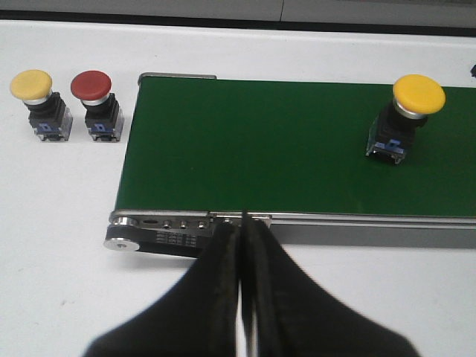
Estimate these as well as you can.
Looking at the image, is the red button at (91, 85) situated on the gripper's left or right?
left
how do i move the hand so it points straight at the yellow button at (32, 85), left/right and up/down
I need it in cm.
left 19.4 cm, up 1.8 cm
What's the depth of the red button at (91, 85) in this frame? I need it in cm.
36.0 cm
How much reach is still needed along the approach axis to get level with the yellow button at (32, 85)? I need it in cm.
26.5 cm
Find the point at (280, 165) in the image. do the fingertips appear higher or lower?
lower
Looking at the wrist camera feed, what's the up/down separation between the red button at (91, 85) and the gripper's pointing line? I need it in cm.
up 1.7 cm
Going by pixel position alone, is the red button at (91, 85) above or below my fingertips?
above
